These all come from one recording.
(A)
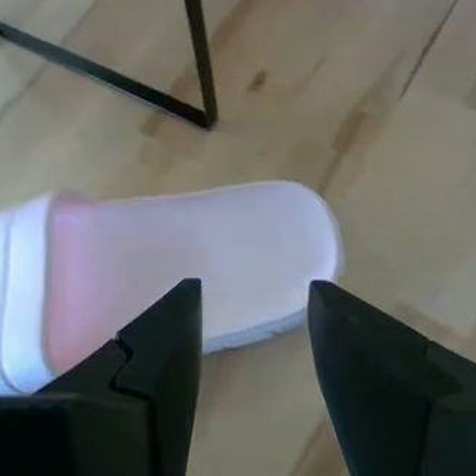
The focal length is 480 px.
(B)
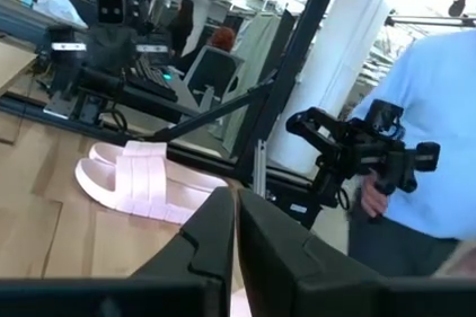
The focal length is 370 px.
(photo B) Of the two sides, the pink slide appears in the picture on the left.
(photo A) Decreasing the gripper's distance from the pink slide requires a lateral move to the left.
